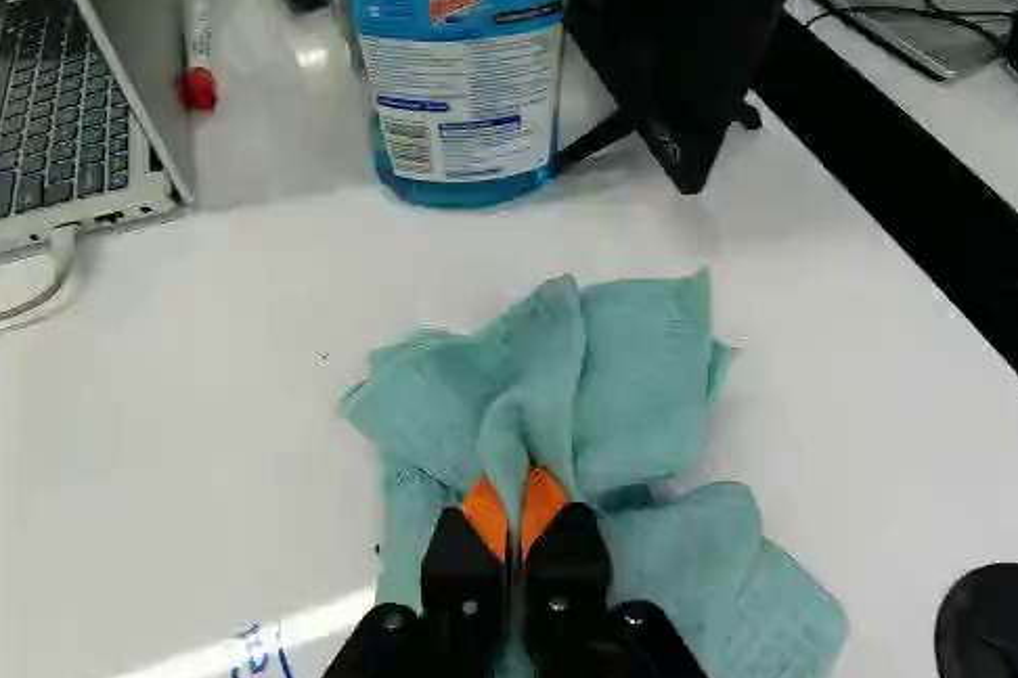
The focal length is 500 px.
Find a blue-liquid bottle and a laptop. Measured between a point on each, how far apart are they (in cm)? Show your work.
Blue-liquid bottle: at (457, 7), depth ~ 21.3 cm
Laptop: at (19, 118), depth ~ 32.3 cm
Difference in the image plane ~ 30.5 cm
Depth difference = 32.3 - 21.3 = 11.0 cm
Total distance = sqrt(difference in the image plane**2 + depth difference**2) = sqrt(30.5**2 + 11.0**2) = 32.4 cm
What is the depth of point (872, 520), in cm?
22.4
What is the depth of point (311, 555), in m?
0.21
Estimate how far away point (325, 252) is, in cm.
29.2
